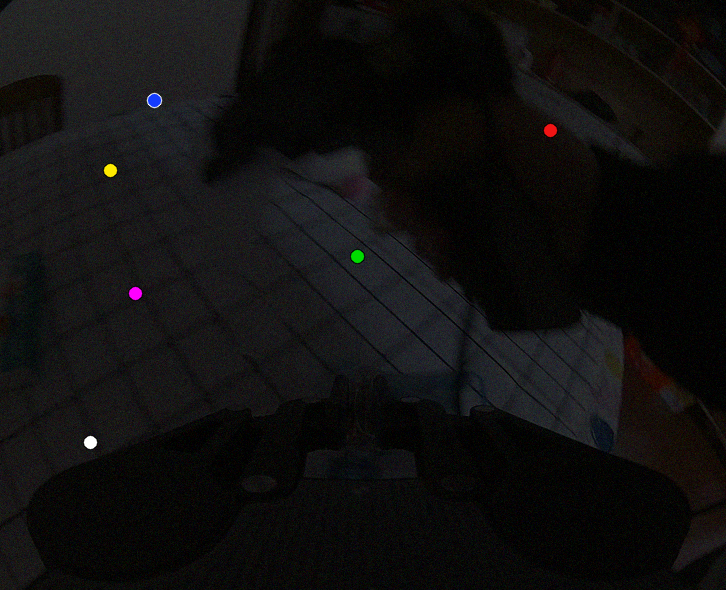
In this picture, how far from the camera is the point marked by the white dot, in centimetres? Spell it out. thirteen centimetres
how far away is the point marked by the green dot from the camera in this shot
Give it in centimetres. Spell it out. thirty centimetres
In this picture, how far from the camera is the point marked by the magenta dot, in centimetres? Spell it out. twenty-one centimetres
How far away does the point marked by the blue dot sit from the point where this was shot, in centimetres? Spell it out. ninety centimetres
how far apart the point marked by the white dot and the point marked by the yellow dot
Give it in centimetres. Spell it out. thirty centimetres
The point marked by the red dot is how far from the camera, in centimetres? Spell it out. ten centimetres
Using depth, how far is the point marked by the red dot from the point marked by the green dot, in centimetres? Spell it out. twenty-one centimetres
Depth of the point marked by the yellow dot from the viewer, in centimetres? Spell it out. twenty-eight centimetres
